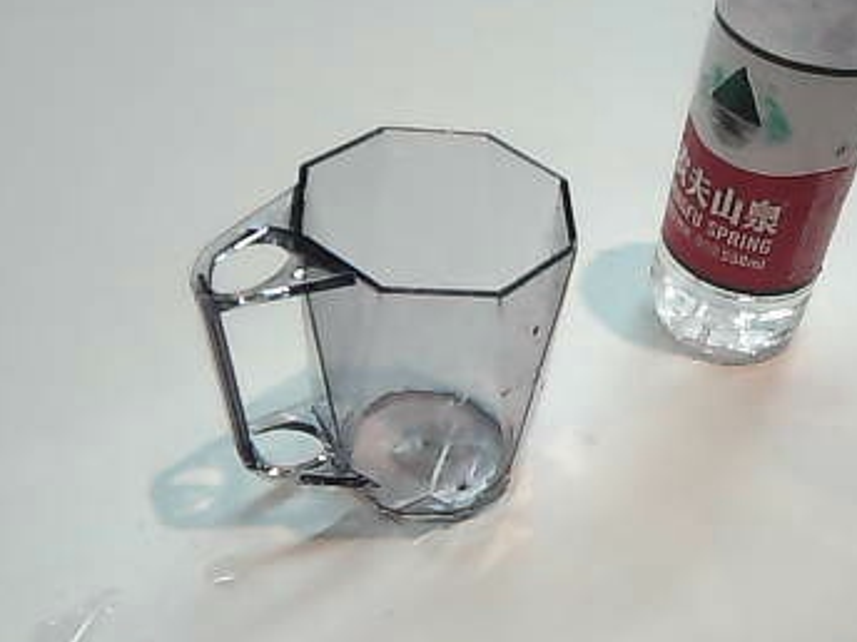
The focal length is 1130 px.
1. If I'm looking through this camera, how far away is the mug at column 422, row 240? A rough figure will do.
35 centimetres
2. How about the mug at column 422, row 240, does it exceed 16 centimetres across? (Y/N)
N
